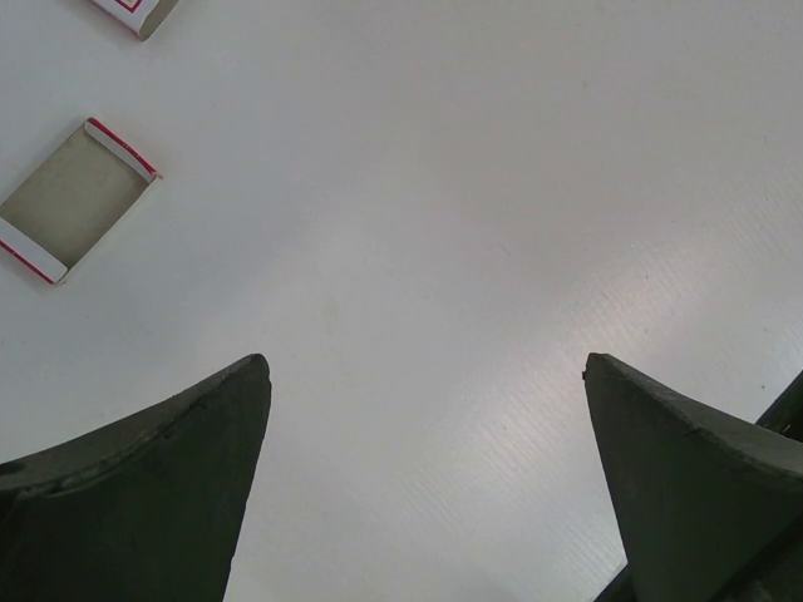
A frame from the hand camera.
Which way is the small rectangular cardboard box located at x=95, y=176, left or right of the gripper jaws?
=> Left
how far forward must the claw go to be level with the small rectangular cardboard box located at x=95, y=176
=> 12.3 cm
